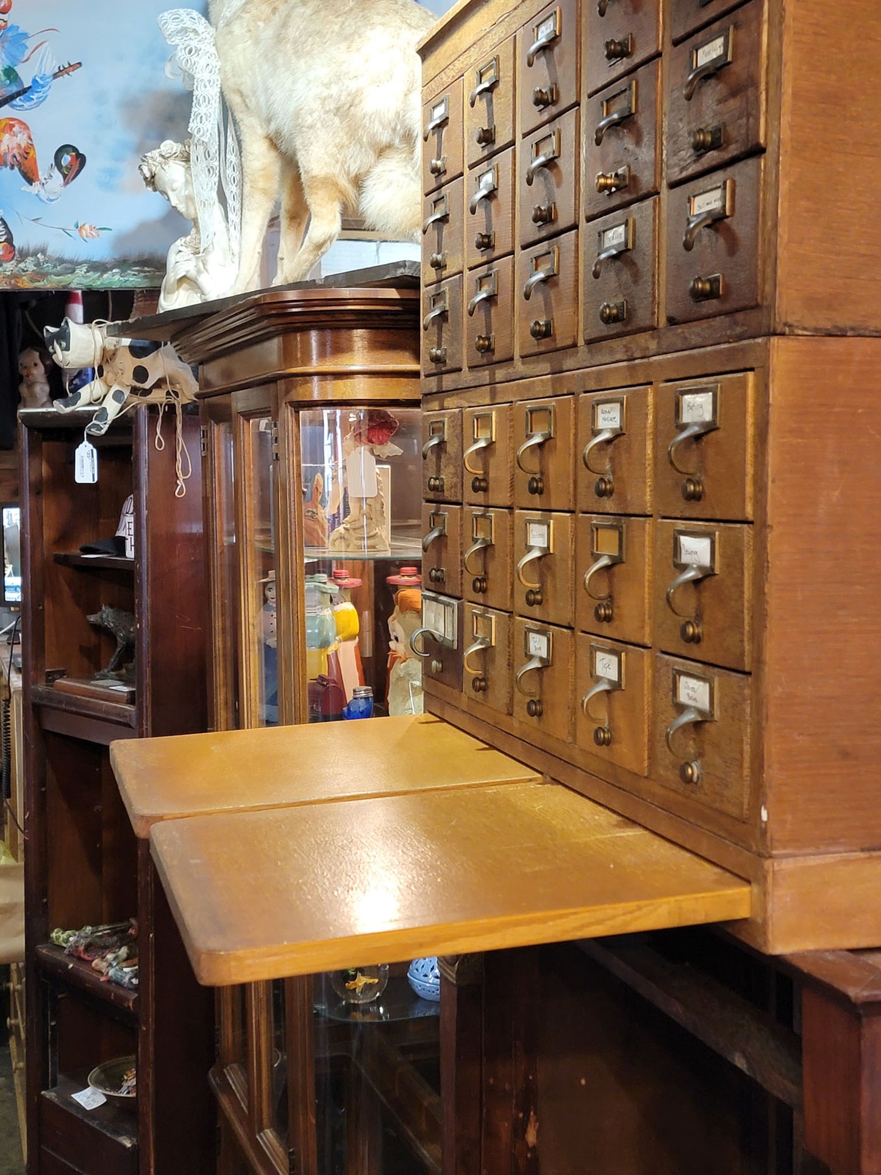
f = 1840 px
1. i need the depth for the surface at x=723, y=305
1.41 m
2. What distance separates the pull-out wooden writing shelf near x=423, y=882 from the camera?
1.39 m
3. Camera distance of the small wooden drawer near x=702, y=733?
1.44 m
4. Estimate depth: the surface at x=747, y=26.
1.38 m
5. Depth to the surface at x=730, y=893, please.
1.40 m
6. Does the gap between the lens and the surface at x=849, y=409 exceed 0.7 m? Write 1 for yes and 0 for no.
1
